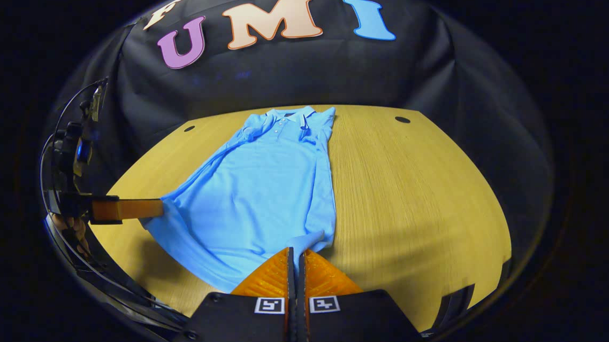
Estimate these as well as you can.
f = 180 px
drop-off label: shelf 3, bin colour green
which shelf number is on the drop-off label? shelf 3
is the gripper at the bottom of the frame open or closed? closed, or nearly so
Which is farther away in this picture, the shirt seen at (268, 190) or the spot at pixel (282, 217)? The shirt seen at (268, 190)
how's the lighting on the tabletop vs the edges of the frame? The tabletop is well lit, while the edges of the frame fall off to near black.
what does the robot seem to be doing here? It looks like two grippers are handling a blue shirt on a table, probably to fold it.
